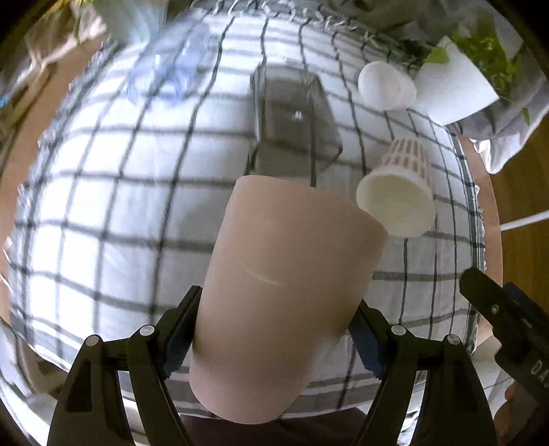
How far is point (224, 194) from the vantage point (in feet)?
0.558

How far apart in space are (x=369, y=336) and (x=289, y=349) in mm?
34

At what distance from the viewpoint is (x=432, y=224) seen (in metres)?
0.140

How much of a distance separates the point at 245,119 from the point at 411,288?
0.250 m

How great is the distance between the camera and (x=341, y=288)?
0.070 meters

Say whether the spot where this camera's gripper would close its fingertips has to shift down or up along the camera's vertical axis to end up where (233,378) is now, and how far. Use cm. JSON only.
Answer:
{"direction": "down", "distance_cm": 2.3}

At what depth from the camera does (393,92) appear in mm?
185

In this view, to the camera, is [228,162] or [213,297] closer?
[213,297]

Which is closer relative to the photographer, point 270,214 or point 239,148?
point 270,214

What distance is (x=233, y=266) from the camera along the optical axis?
0.072 meters

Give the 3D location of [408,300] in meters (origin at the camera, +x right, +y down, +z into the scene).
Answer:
(0.147, 0.074, 0.186)

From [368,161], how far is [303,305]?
0.197 meters

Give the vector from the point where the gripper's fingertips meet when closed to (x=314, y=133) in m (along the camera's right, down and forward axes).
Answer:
(0.029, -0.103, 0.001)

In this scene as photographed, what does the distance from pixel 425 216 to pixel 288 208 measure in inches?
5.64

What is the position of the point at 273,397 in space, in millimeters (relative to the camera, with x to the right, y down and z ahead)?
(1, 74, 73)

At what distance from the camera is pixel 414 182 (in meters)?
0.128

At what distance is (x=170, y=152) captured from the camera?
0.167m

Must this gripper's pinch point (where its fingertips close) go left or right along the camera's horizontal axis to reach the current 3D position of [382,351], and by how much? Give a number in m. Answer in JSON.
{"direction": "right", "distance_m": 0.042}

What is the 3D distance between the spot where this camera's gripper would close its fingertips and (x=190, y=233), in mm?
78

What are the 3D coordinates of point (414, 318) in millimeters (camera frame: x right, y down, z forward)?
(161, 97, 184)

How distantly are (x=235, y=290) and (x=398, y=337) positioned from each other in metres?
0.066

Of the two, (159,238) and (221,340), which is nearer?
(221,340)

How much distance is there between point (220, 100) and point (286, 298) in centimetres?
20.9

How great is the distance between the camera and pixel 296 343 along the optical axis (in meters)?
0.069

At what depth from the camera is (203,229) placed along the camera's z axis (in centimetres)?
16.2
